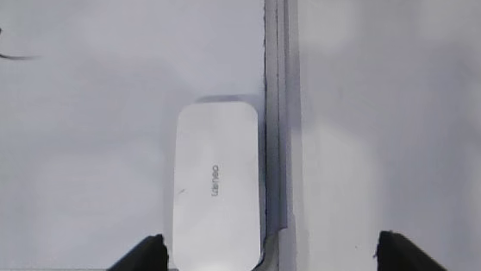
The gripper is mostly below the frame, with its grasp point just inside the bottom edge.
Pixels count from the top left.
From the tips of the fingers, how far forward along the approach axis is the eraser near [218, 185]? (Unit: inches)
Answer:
About 6.7 inches.
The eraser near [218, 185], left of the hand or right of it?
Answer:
That's left.
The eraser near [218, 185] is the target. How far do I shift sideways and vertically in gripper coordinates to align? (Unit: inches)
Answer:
It's 1.3 inches to the left and 2.3 inches down.
